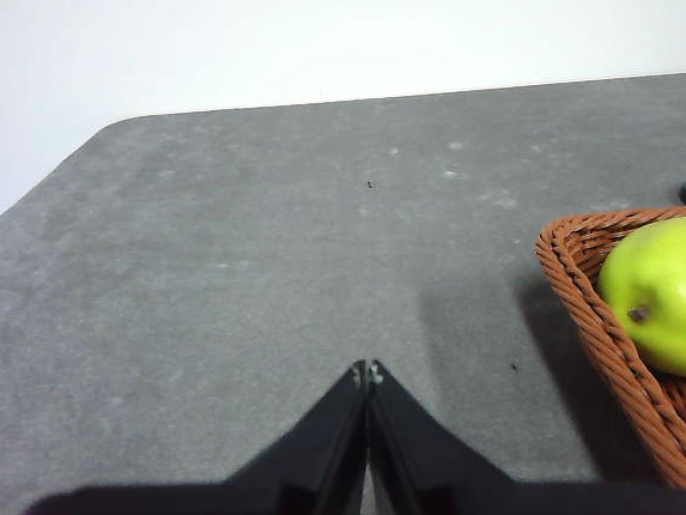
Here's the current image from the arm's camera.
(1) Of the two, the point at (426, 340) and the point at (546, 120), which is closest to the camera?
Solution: point at (426, 340)
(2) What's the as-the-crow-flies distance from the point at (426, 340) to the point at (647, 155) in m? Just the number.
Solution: 0.338
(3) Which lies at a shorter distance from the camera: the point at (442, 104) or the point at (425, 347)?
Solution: point at (425, 347)
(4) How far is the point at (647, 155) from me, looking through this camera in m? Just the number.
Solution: 0.506
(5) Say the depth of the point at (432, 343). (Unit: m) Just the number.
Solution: 0.313
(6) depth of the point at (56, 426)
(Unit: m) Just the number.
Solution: 0.287
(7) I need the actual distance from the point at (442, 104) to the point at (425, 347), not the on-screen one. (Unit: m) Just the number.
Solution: 0.458
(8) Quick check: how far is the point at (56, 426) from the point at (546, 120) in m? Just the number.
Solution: 0.551
